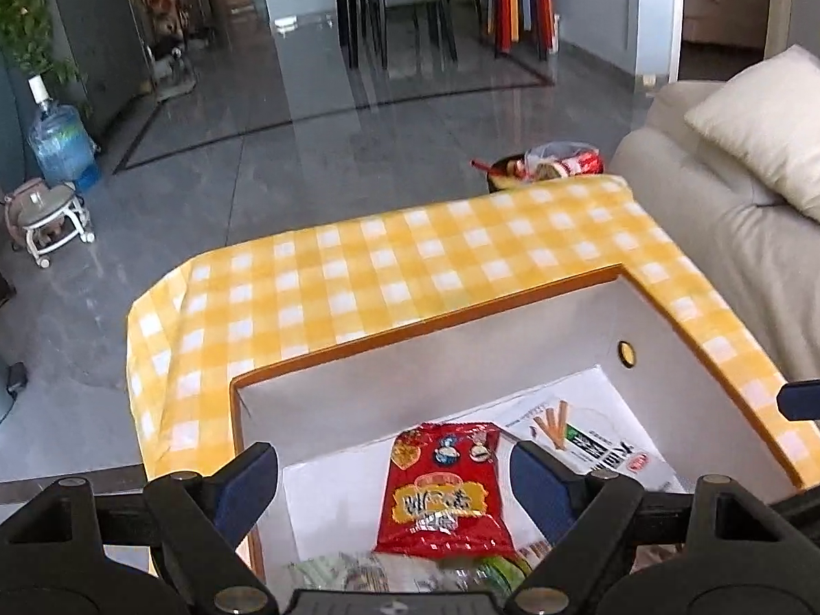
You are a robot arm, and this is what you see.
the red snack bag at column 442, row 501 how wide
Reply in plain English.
Around 7.8cm across.
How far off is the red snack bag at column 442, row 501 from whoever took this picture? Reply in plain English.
Looks like 32.8cm.
